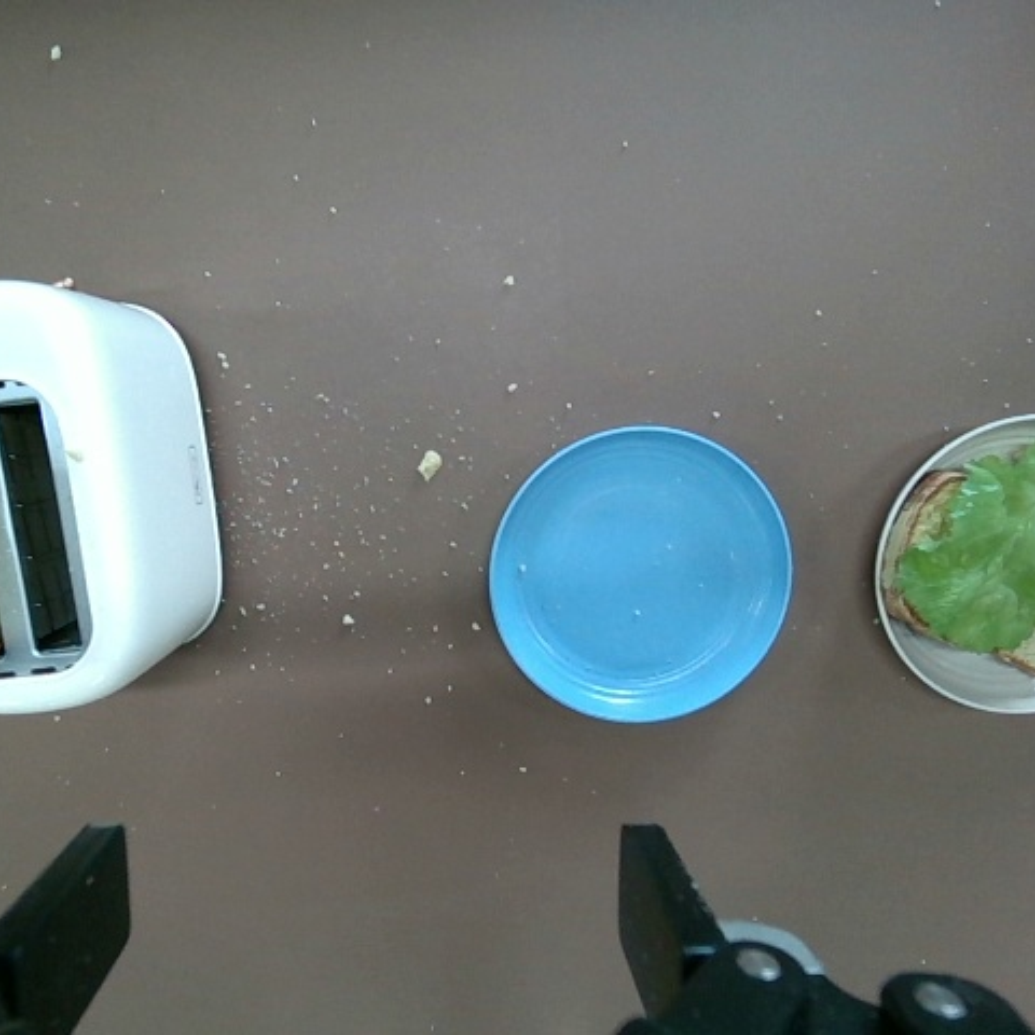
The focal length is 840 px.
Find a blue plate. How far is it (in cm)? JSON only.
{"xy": [641, 561], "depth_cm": 56.2}
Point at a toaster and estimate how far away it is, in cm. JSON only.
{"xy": [65, 389], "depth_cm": 40.7}
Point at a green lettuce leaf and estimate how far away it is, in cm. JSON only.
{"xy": [1014, 548], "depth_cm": 52.0}
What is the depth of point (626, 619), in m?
0.569
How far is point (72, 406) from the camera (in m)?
0.408
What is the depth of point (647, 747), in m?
0.586
